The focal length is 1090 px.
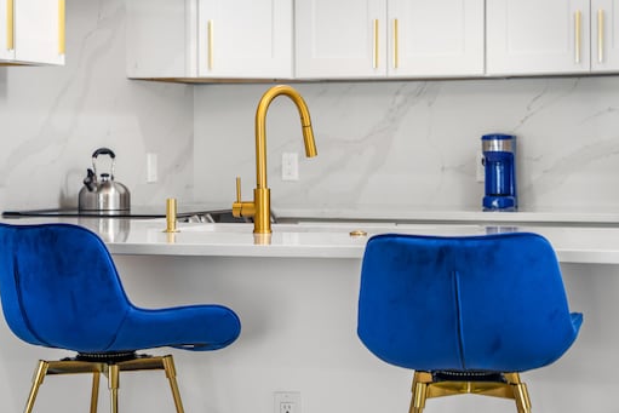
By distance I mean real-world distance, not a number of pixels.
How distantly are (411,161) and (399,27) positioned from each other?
26.1 inches

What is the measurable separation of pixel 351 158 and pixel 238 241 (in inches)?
90.7

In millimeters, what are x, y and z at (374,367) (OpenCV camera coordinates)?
(164, 403, 2736)

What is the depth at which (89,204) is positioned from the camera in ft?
13.0

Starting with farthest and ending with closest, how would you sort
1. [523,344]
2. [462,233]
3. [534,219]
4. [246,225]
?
[534,219], [246,225], [462,233], [523,344]

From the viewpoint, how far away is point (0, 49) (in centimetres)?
325

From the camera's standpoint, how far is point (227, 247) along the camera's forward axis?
2550 millimetres

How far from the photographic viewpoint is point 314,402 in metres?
2.77

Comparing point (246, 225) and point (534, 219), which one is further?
point (534, 219)

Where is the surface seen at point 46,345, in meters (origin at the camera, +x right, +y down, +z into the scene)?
(-0.60, 0.32, 2.50)

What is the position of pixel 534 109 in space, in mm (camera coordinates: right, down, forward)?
(963, -414, 4679)

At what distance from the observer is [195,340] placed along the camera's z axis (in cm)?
250

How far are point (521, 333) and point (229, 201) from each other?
3.02m

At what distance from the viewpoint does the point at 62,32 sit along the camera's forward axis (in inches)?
138

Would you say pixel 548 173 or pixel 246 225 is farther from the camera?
pixel 548 173

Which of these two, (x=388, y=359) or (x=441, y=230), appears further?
(x=441, y=230)

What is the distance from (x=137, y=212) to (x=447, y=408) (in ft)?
5.84

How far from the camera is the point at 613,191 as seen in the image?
4.59 m

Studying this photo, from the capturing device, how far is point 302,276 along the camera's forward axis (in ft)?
9.02

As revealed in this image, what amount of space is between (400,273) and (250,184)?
295 cm

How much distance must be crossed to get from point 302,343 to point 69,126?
5.74ft

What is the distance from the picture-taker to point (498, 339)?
2092mm

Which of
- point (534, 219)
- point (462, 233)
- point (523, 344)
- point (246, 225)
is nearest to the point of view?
point (523, 344)
